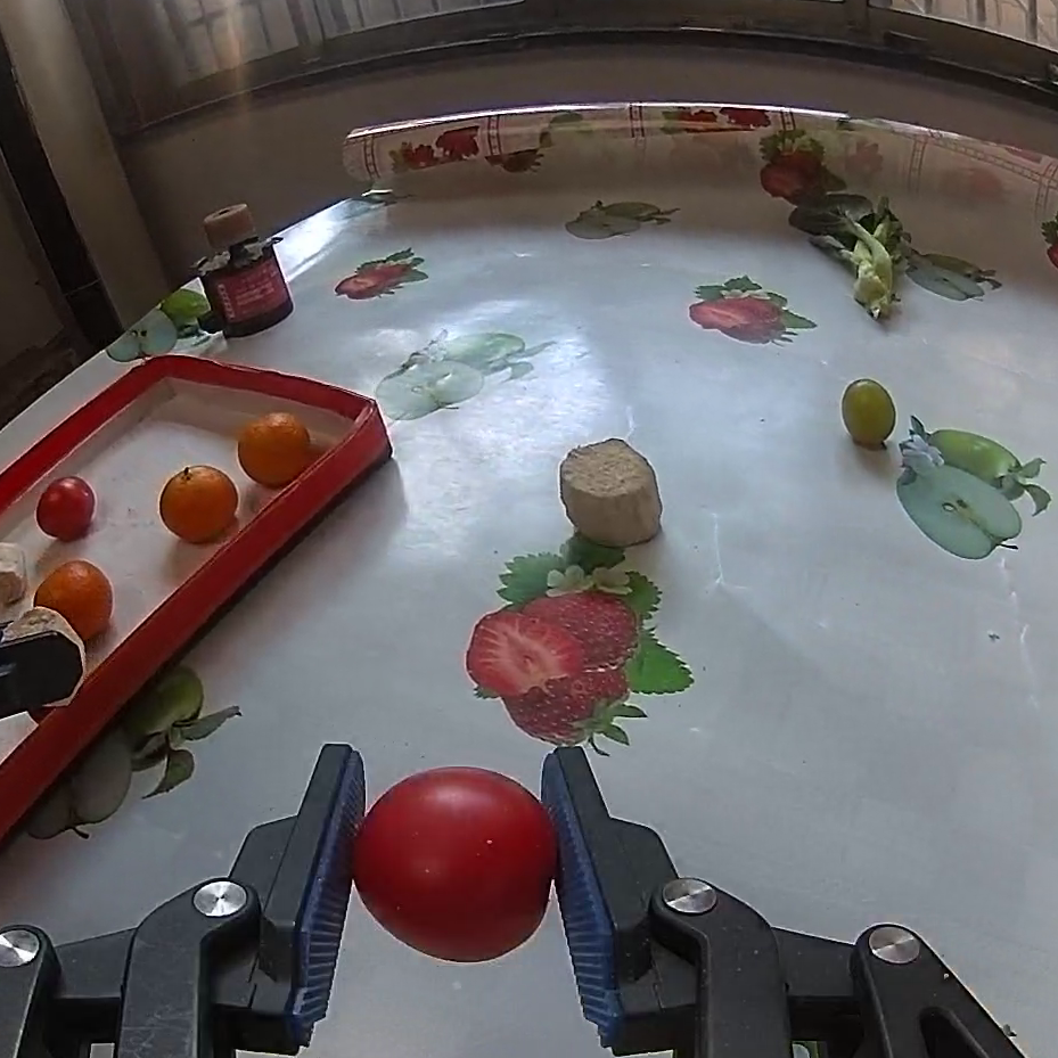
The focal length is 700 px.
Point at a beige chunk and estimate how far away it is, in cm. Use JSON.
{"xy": [609, 482], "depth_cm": 24.4}
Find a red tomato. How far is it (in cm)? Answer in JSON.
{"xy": [458, 852], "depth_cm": 9.3}
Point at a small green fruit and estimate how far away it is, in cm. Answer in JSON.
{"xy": [869, 409], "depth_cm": 25.5}
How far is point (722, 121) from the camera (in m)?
0.430
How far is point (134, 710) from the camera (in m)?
0.249
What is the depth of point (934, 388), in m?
0.288
